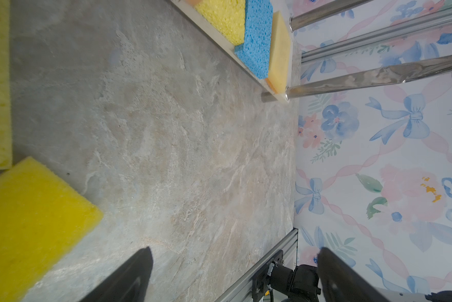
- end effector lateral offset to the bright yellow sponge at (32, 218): Left 6 in
